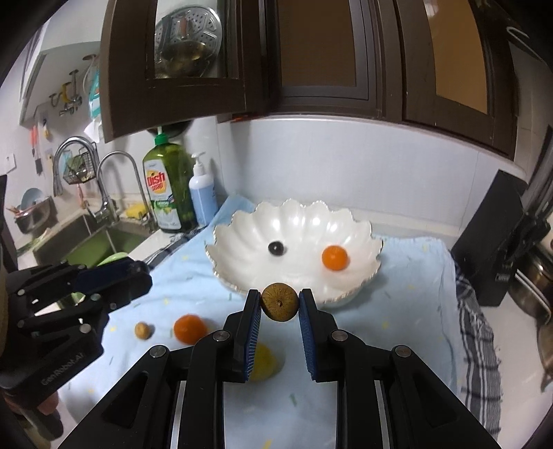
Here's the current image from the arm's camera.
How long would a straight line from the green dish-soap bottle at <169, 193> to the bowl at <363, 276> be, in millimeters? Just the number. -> 429
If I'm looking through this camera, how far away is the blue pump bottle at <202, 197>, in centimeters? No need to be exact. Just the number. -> 46
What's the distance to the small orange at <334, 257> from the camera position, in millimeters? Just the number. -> 340
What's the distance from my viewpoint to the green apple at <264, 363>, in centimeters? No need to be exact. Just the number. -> 19
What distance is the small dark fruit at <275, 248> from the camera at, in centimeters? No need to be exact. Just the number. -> 39
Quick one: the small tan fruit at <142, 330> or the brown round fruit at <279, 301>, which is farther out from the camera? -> small tan fruit
